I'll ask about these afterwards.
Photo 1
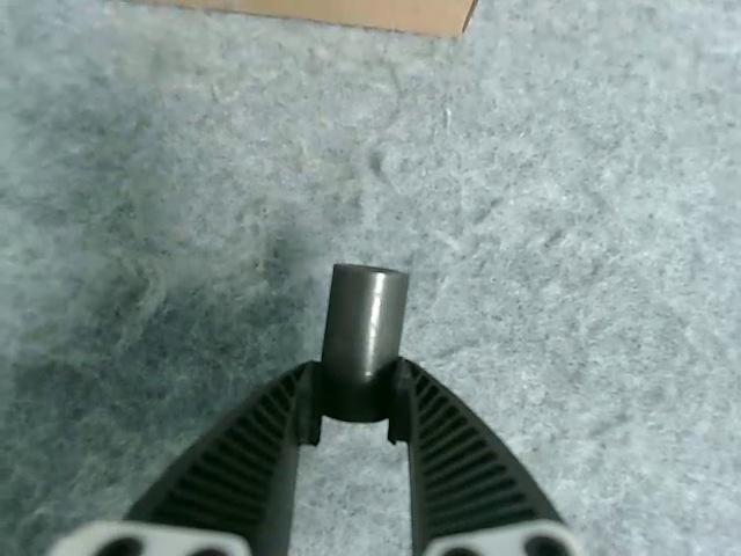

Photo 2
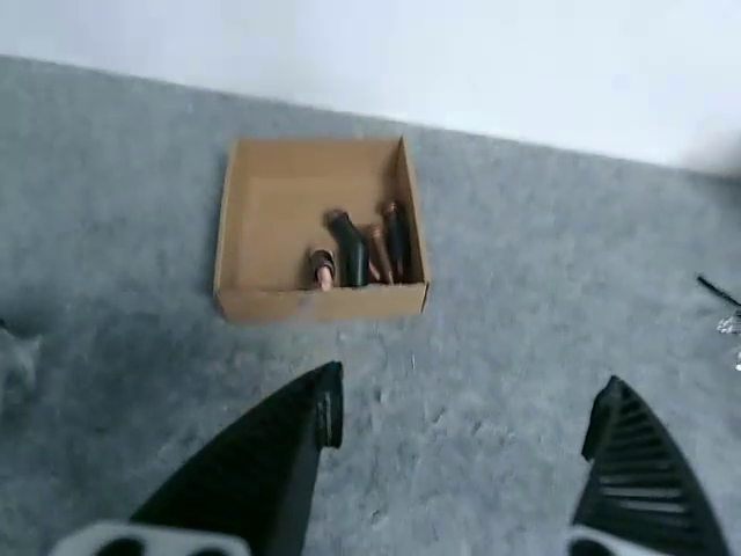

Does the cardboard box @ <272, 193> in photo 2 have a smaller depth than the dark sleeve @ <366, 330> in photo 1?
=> No
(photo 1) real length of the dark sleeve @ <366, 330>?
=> 3.7 cm
